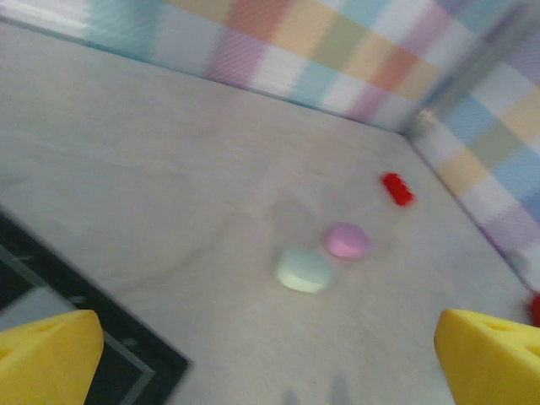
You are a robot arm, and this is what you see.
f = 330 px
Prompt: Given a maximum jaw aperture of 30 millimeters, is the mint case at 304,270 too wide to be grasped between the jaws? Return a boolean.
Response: true

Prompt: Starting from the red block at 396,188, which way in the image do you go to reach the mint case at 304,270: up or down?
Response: down

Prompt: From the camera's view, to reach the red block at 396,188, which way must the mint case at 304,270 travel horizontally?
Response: right

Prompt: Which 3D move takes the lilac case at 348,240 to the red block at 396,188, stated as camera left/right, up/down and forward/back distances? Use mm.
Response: right 135 millimeters; up 71 millimeters; forward 192 millimeters

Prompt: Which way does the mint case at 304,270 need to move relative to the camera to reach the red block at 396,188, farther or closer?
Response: farther

